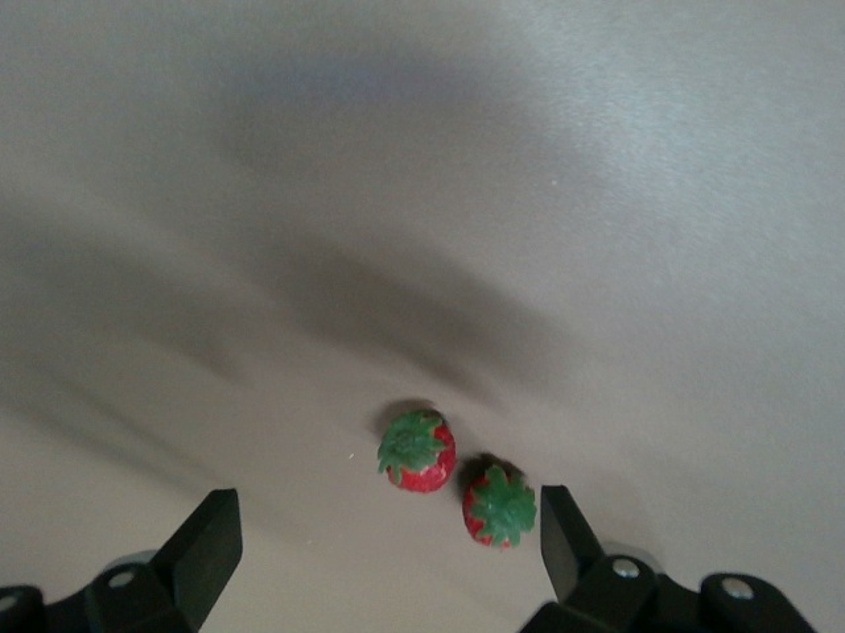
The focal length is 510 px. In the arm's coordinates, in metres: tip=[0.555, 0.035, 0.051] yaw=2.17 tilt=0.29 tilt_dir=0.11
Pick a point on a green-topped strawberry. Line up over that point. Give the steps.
Green-topped strawberry: pixel (417, 442)
Going straight down, the gripper lands at: (414, 422)
Offset right in the image ≈ 0.002 m
Offset up in the image ≈ -0.005 m
Image right, in the arm's axes = (cos(yaw), sin(yaw)) = (cos(2.17), sin(2.17)) = (-0.564, 0.826)
Image up, in the arm's axes = (-sin(yaw), cos(yaw)) = (-0.826, -0.564)
Move = offset right * image right + offset up * image up = 0.002 * (-0.564, 0.826) + (-0.005) * (-0.826, -0.564) = (0.003, 0.004) m
Goal = tip + move = (0.555, 0.035) + (0.003, 0.004) = (0.558, 0.039) m
Length of the move = sqrt(0.003^2 + 0.004^2) = 0.005 m
Lined up already (within 0.02 m)? 0.005 < 0.02, so yes
